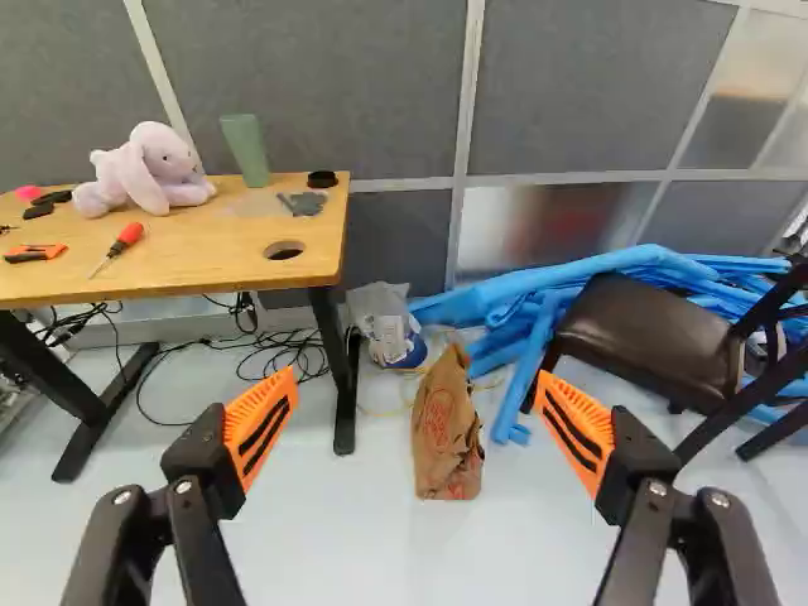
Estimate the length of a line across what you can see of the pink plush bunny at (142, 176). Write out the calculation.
Actual size ≈ 18.7 cm
Edge pixels: (141, 123), (144, 210)
Size in the image = √((144 - 141)² + (210 - 123)²) = 87 px
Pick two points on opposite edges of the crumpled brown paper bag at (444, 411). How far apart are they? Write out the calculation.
Actual size ≈ 41.9 cm
Edge pixels: (440, 354), (451, 499)
Size in the image = √((451 - 440)² + (499 - 354)²) = 145 px
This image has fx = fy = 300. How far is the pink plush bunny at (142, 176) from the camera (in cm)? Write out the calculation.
Depth = focal length · actual size / size in the image = 300 · 18.7 / 87 = 64.5 cm
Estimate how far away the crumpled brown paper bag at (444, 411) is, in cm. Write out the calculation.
Depth = focal length · actual size / size in the image = 300 · 41.9 / 145 = 86.7 cm
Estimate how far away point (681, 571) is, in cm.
75.0
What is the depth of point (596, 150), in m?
1.074
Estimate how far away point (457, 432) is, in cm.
80.2
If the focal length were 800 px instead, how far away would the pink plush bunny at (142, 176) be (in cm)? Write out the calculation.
Depth = focal length · actual size / size in the image = 800 · 18.7 / 87 = 172.0 cm
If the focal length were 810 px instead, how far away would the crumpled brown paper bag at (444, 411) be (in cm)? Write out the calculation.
Depth = focal length · actual size / size in the image = 810 · 41.9 / 145 = 234.1 cm
